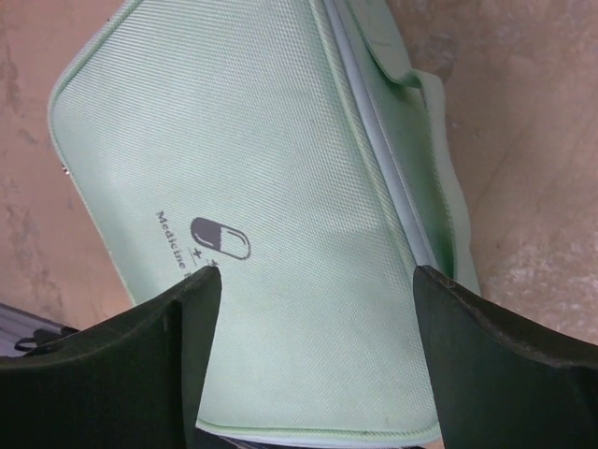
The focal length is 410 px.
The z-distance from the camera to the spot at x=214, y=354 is 25.3 cm.
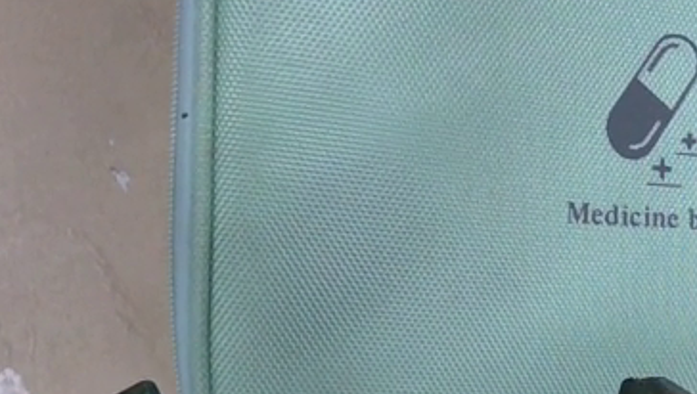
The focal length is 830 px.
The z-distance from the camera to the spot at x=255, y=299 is 21.2 cm.
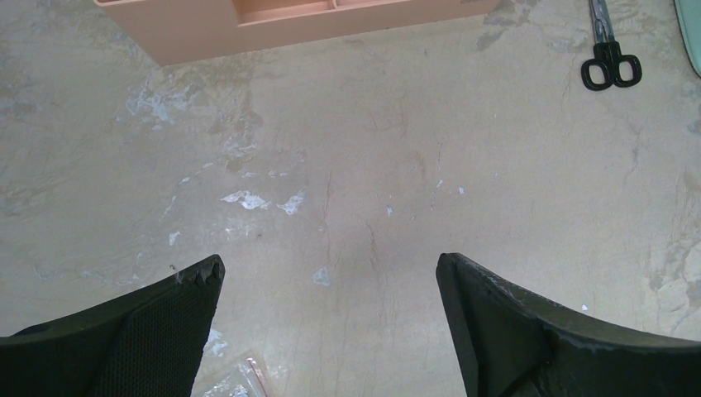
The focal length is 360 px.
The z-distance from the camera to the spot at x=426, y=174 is 33.2 cm.
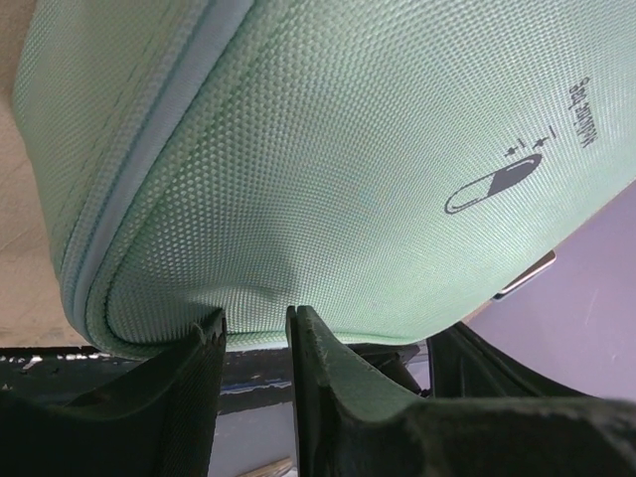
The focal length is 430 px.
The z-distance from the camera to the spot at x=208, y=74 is 8.3 cm.
